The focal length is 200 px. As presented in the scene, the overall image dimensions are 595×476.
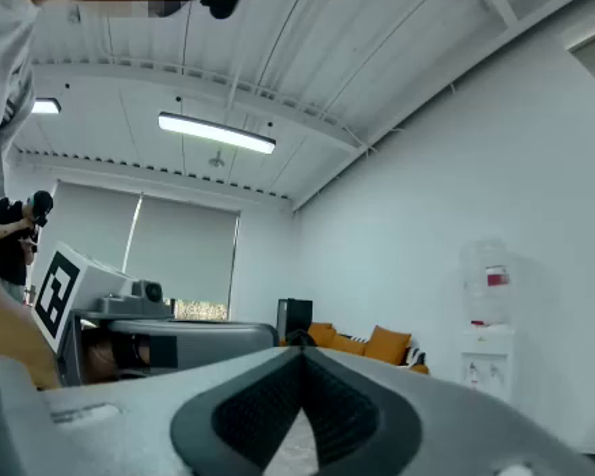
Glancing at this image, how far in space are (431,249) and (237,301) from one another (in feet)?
9.51

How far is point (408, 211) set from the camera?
1.71m

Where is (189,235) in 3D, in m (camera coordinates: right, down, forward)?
(-1.847, -0.043, 3.288)

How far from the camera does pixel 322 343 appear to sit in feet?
7.00

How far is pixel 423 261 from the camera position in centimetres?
148.3

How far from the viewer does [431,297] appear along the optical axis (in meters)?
1.35

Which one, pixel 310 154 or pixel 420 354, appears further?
pixel 310 154

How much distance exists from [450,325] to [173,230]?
3849 mm

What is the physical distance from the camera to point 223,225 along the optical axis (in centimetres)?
358.1

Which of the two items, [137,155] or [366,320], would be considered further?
[137,155]

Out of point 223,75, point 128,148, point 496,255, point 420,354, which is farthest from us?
point 128,148

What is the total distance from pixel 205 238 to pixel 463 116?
3.77 metres

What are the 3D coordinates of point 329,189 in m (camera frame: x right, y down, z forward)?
(0.489, -0.745, 3.085)

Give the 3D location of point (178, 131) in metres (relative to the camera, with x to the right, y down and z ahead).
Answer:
(-1.187, -1.067, 1.768)

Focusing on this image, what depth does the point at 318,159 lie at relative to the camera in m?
2.82

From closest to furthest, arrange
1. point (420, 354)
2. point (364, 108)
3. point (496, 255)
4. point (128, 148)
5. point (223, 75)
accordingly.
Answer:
point (496, 255)
point (420, 354)
point (223, 75)
point (364, 108)
point (128, 148)

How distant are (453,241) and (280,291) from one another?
283.4cm

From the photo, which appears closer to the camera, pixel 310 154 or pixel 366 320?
pixel 366 320

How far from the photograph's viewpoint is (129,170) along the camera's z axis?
2825 millimetres

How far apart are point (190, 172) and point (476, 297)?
384.4 cm

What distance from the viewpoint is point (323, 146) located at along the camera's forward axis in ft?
8.36

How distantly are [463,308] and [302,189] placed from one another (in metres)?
3.12

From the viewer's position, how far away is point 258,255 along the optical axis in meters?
3.59
